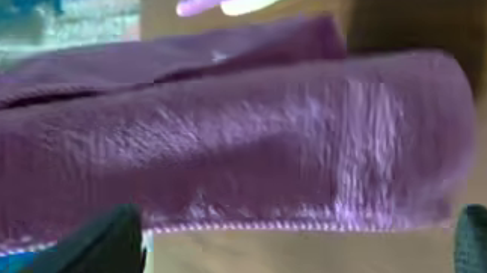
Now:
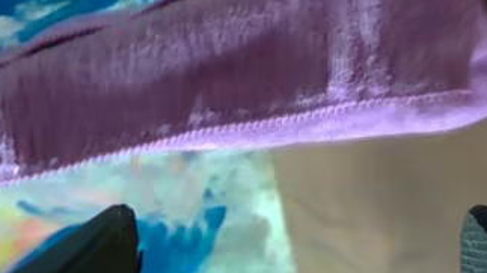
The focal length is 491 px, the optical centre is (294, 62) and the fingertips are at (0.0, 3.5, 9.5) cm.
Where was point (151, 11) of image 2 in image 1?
[159, 84]
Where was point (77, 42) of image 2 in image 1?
[73, 106]
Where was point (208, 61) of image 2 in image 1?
[216, 153]
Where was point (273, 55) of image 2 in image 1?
[282, 159]
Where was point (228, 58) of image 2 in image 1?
[237, 153]
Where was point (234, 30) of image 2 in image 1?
[248, 127]
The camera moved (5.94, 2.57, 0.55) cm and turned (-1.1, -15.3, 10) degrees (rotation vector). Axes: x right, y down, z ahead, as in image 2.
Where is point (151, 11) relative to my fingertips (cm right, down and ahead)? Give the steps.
Match in image 1: (159, 84)
Lens distortion: small
With the camera's turn undone = (159, 84) rotated by (1.1, 15.3, -10) degrees = (298, 85)
Shift in x = 298 - 151 = 147 px
Pixels from centre = 298 - 294 = 4 px
Depth = (focal length * move right - pixels from centre * move ahead) / shift = (491 * 5.94 - 4 * 0.55) / 147 = (2916.54 - 2.2) / 147 = 2914.34 / 147 = 19.8 cm
Right of the camera = (x - centre x) * depth / focal length = (151 - 294) * 19.8 / 491 = -5.8 cm
Down from the camera = (y - centre y) * depth / focal length = (11 - 62) * 19.8 / 491 = -2.1 cm
From the fingertips = (right, down, depth) - fingertips = (-5.8, -2.1, 19.8) - (0.0, 3.5, 9.5) = (-5.8, -5.6, 10.3) cm
If I closed now, would that point be between the fingertips? no
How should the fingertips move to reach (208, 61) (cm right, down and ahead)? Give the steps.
Match in image 1: (216, 153)
Lens distortion: small
With the camera's turn undone = (216, 153) rotated by (1.1, 15.3, -10) degrees = (363, 144)
Shift in x = 363 - 208 = 155 px
Pixels from centre = 363 - 294 = 69 px
Depth = (focal length * move right - pixels from centre * move ahead) / shift = (491 * 5.94 - 69 * 0.55) / 155 = (2916.54 - 37.95) / 155 = 2878.59 / 155 = 18.6 cm
Right of the camera = (x - centre x) * depth / focal length = (208 - 294) * 18.6 / 491 = -3.3 cm
Down from the camera = (y - centre y) * depth / focal length = (61 - 62) * 18.6 / 491 = 0.0 cm
From the fingertips = (right, down, depth) - fingertips = (-3.3, 0.0, 18.6) - (0.0, 3.5, 9.5) = (-3.3, -3.5, 9.1) cm
If I closed now, would that point be between the fingertips? no
